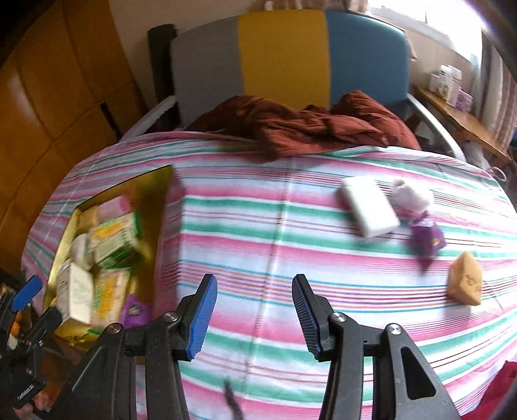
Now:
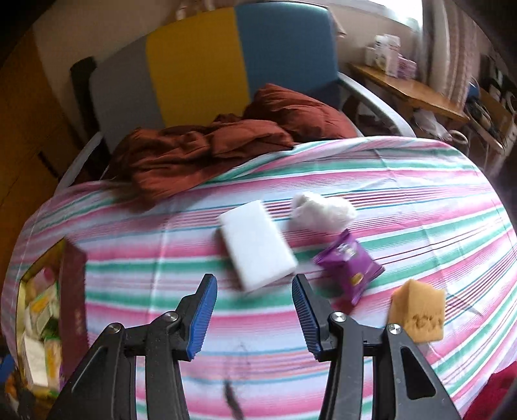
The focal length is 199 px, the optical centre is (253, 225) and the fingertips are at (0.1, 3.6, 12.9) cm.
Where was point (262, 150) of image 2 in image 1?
[366, 142]
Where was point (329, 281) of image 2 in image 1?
[414, 243]
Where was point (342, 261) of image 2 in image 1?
[427, 227]
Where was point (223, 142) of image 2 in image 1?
[339, 126]
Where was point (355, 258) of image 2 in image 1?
[434, 228]
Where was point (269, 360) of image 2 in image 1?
[377, 293]
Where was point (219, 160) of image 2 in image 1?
[334, 139]
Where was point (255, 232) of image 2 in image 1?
[371, 196]
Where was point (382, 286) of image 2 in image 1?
[444, 257]
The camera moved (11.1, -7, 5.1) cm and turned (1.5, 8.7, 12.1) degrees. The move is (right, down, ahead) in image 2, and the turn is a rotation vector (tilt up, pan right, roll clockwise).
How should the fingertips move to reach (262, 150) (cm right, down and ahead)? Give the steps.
In image 1: (366, 142)
Lens distortion: too large to triangulate
Estimated depth ≈ 27.7 cm
Right of the camera ≈ 1.3 cm
Down from the camera ≈ -11.0 cm
From the fingertips = (right, down, depth) - fingertips = (1.3, -11.0, 27.7) - (0.1, 3.6, 12.9) = (1.2, -14.6, 14.8) cm
Between the fingers? no
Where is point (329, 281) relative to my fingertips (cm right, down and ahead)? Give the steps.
In image 1: (414, 243)
Lens distortion: too large to triangulate
Estimated depth ≈ 18.8 cm
Right of the camera ≈ 7.7 cm
Down from the camera ≈ 5.7 cm
From the fingertips = (right, down, depth) - fingertips = (7.7, 5.7, 18.8) - (0.1, 3.6, 12.9) = (7.6, 2.1, 5.9) cm
Between the fingers? no
